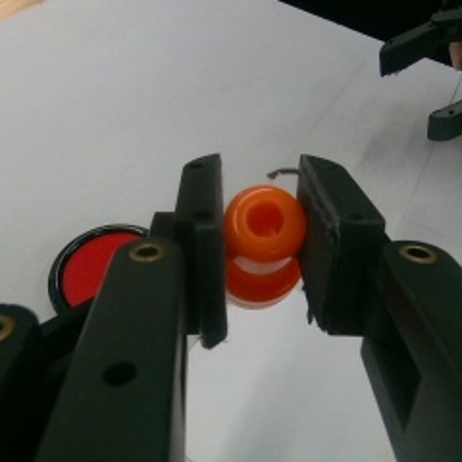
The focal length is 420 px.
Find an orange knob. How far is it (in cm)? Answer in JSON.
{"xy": [262, 226], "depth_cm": 10.7}
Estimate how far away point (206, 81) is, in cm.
36.2
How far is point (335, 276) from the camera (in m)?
0.086
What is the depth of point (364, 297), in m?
0.088
